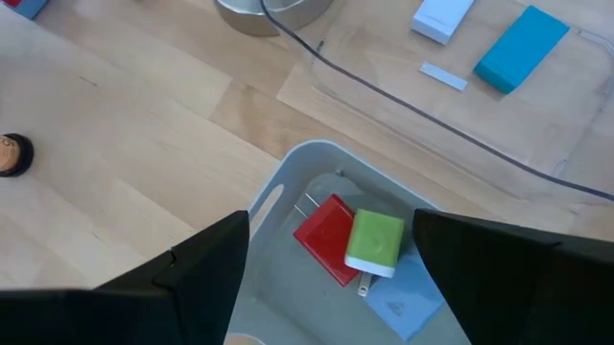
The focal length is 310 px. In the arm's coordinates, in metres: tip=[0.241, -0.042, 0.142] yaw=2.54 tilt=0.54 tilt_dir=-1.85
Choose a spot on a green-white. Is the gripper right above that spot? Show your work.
Green-white: at (373, 239)
Spot straight below the gripper: (350, 221)
Offset right in the picture ≈ 0.015 m
Offset up in the picture ≈ -0.011 m
Picture right, in the arm's axes = (cos(yaw), sin(yaw)) = (cos(2.54), sin(2.54)) = (-0.824, 0.566)
Picture up, in the arm's axes = (-sin(yaw), cos(yaw)) = (-0.566, -0.824)
Move = offset right · picture right + offset up · picture up = 0.015 · (-0.824, 0.566) + (-0.011) · (-0.566, -0.824) = (-0.006, 0.018) m
New position = tip + move = (0.241, -0.042) + (-0.006, 0.018) = (0.235, -0.024) m
Distance to move = √((-0.006)² + 0.018²) = 0.019 m
Lined up (within 0.02 m)? 0.019 < 0.02, so yes
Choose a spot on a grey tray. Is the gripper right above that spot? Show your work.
Grey tray: at (287, 182)
Spot straight below the gripper: (350, 221)
Offset right in the picture ≈ -0.044 m
Offset up in the picture ≈ 0.028 m
Picture right, in the arm's axes = (cos(yaw), sin(yaw)) = (cos(2.54), sin(2.54)) = (-0.824, 0.566)
Picture up, in the arm's axes = (-sin(yaw), cos(yaw)) = (-0.566, -0.824)
Move = offset right · picture right + offset up · picture up = -0.044 · (-0.824, 0.566) + 0.028 · (-0.566, -0.824) = (0.020, -0.048) m
New position = tip + move = (0.241, -0.042) + (0.020, -0.048) = (0.261, -0.090) m
Distance to move = √(0.020² + (-0.048)²) = 0.052 m
Lined up (within 0.02 m)? 0.052 ≥ 0.02, so no
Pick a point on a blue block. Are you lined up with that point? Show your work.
Blue block: at (403, 302)
Spot straight below the gripper: (350, 221)
Offset right in the picture ≈ 0.035 m
Offset up in the picture ≈ -0.056 m
Picture right, in the arm's axes = (cos(yaw), sin(yaw)) = (cos(2.54), sin(2.54)) = (-0.824, 0.566)
Picture up, in the arm's axes = (-sin(yaw), cos(yaw)) = (-0.566, -0.824)
Move = offset right · picture right + offset up · picture up = 0.035 · (-0.824, 0.566) + (-0.056) · (-0.566, -0.824) = (0.003, 0.066) m
New position = tip + move = (0.241, -0.042) + (0.003, 0.066) = (0.244, 0.024) m
Distance to move = √(0.003² + 0.066²) = 0.066 m
Lined up (within 0.02 m)? 0.066 ≥ 0.02, so no
